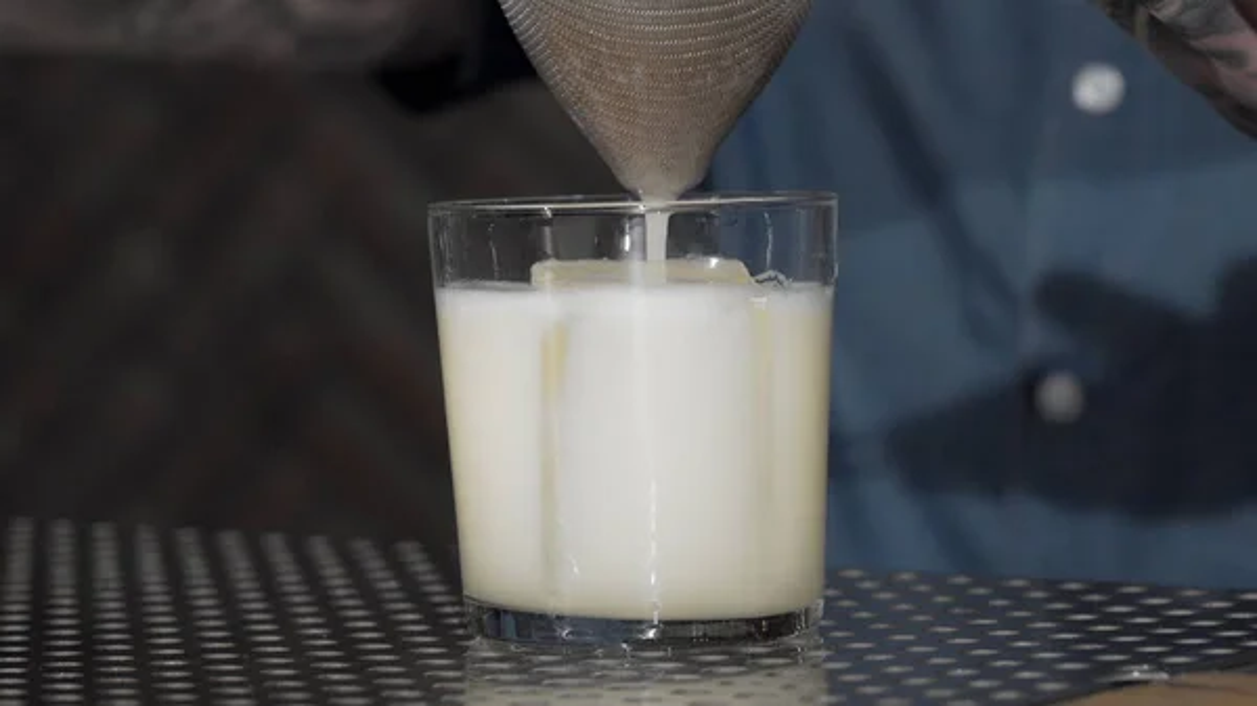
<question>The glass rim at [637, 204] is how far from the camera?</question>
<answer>678 mm</answer>
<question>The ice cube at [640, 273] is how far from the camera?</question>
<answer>680 mm</answer>
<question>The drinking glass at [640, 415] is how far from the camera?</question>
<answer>684 mm</answer>
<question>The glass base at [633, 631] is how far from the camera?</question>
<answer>687 mm</answer>
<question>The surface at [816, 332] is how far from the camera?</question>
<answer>704 mm</answer>
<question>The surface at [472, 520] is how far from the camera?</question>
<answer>714 mm</answer>
